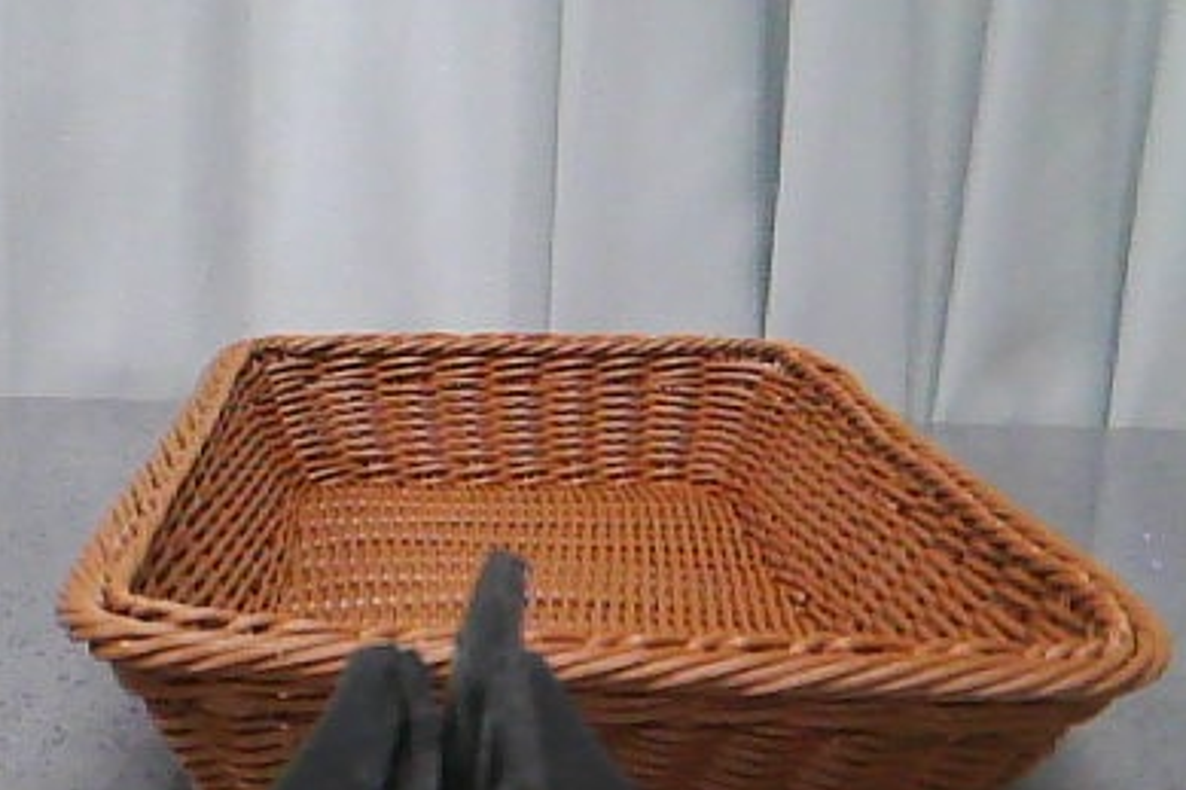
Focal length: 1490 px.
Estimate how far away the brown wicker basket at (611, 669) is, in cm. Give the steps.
Real span ~ 24.0 cm
Edges: (73, 568), (1160, 621)
Span in the image = sqrt((1160 - 73)**2 + (621 - 568)**2) = 1088 px
Distance from the camera = focal length * real span / span in the image = 1490 * 24.0 / 1088 = 32.9 cm
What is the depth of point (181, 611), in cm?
30.5
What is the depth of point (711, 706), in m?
0.306
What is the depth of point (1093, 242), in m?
0.803
